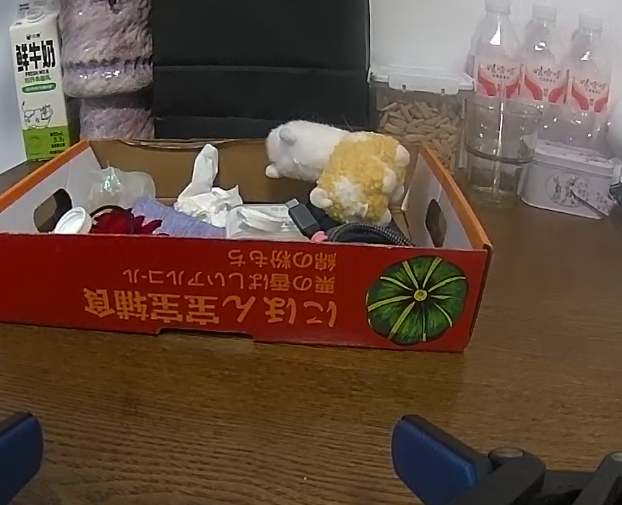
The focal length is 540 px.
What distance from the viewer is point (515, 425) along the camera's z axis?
0.268 metres

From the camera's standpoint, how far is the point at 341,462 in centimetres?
24.2

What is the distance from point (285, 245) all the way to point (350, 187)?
0.109 meters

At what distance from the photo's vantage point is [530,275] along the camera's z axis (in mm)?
425

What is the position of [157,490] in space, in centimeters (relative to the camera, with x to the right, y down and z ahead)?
(-6.7, 10.7, 21.8)

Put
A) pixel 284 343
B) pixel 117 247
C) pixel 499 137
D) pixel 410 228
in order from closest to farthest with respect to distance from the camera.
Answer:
pixel 117 247 < pixel 284 343 < pixel 410 228 < pixel 499 137

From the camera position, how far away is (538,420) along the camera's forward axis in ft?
0.889

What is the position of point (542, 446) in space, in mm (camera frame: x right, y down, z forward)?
(126, 98, 254)

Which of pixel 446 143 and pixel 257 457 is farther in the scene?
pixel 446 143

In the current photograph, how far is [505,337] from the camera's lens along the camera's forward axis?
0.344 meters

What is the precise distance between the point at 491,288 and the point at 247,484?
25.6 centimetres

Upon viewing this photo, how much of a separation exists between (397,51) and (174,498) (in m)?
0.606

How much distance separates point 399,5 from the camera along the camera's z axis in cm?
63.6

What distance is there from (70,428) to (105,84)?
49.2 cm

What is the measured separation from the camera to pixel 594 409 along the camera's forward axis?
0.279 m

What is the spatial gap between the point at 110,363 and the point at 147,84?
450 millimetres

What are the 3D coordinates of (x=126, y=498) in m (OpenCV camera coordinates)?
(-0.079, 0.110, 0.211)

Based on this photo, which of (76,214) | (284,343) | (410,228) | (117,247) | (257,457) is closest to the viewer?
(257,457)

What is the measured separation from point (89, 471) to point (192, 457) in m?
0.050

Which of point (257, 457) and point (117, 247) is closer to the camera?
point (257, 457)

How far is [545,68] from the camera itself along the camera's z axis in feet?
1.939

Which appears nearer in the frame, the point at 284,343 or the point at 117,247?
the point at 117,247

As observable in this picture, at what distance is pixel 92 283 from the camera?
307 mm
